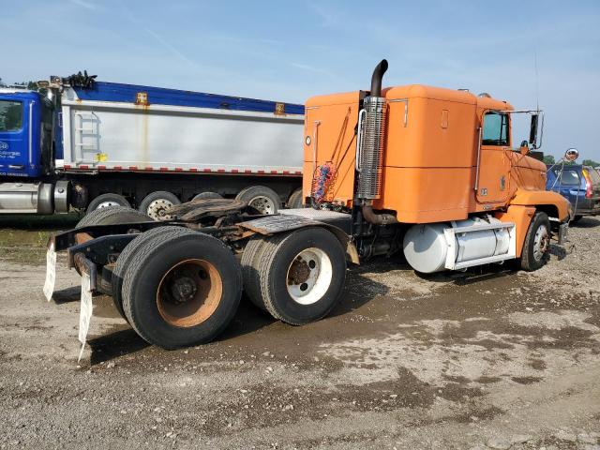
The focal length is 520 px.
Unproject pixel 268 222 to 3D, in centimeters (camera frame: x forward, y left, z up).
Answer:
(569, 35, 3)

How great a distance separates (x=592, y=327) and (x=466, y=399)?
2938 mm

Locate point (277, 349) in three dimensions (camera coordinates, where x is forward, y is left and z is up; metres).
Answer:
(4.93, 0.21, -1.19)

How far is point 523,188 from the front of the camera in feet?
28.1

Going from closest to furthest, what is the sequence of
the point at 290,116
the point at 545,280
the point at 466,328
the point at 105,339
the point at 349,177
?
the point at 105,339
the point at 466,328
the point at 349,177
the point at 545,280
the point at 290,116

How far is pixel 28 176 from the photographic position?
425 inches

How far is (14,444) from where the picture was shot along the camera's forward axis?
3152mm

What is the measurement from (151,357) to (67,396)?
2.82 feet

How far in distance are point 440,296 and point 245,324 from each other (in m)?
3.01

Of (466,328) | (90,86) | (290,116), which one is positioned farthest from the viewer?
(290,116)

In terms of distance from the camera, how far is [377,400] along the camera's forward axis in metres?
3.98

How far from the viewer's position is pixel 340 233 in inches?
234

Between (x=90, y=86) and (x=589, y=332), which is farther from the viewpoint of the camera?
(x=90, y=86)

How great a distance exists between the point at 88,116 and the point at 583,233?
12335 mm

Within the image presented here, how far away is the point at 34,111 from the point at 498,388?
1021 centimetres

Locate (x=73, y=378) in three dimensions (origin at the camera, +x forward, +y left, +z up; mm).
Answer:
(4074, 1786, -1209)

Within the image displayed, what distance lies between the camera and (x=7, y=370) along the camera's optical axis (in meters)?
4.15

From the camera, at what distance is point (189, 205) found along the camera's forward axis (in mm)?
6848

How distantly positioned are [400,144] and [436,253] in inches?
68.2

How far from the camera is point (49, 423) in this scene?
3.41 meters

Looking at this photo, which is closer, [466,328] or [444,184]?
[466,328]

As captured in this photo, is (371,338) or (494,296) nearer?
(371,338)

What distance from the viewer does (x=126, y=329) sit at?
521cm
